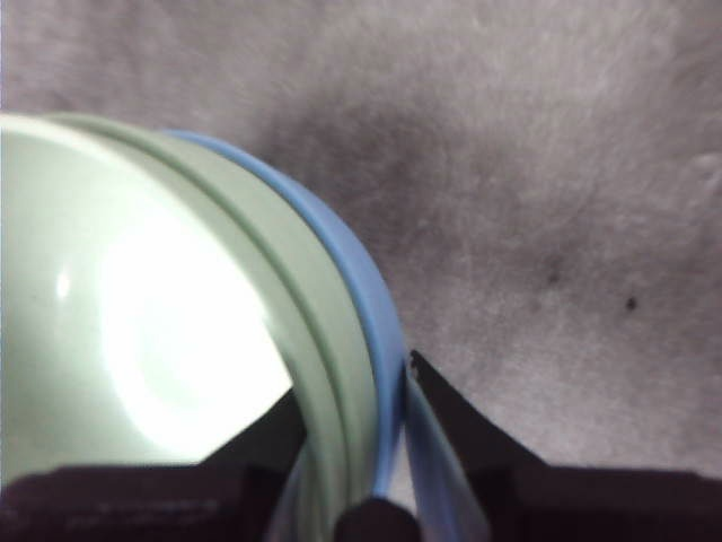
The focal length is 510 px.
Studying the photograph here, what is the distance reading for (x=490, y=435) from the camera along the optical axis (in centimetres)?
9.0

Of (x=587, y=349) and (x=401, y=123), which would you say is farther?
(x=401, y=123)

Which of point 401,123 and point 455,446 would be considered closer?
point 455,446

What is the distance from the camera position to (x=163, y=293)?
16.7cm

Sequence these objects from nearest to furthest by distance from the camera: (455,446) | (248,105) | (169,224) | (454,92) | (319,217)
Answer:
(455,446) → (319,217) → (169,224) → (454,92) → (248,105)

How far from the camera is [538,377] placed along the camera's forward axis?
170mm

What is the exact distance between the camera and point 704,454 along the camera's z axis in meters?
0.154

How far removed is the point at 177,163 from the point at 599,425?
146mm

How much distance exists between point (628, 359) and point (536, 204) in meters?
0.057

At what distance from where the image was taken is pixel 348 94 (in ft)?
0.637

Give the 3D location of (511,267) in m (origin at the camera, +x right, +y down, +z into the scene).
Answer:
(0.048, -0.001, 0.173)

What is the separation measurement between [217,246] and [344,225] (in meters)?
0.088

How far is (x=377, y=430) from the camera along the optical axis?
0.115m

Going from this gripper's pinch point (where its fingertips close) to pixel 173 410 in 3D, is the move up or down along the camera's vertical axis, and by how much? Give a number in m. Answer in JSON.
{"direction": "down", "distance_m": 0.022}

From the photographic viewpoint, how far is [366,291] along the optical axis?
0.128m

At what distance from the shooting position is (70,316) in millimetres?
164

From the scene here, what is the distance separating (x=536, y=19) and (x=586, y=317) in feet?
0.329

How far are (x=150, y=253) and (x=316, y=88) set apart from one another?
8.9 centimetres

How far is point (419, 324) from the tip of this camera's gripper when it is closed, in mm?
53

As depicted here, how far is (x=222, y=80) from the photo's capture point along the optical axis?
213 mm

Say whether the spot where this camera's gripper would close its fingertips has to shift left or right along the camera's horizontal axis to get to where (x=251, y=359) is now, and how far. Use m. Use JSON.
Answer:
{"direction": "left", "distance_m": 0.038}

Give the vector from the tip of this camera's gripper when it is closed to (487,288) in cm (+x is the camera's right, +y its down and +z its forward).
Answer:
(4.1, -1.9, 4.2)

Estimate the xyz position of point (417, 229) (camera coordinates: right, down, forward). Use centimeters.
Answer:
(1.7, -1.4, 18.4)

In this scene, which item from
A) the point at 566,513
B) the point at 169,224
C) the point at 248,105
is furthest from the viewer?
the point at 248,105

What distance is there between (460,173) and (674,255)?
0.072 m

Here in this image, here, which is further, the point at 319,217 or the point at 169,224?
the point at 169,224

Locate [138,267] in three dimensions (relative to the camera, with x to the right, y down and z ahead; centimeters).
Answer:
(-7.5, -0.1, 16.4)
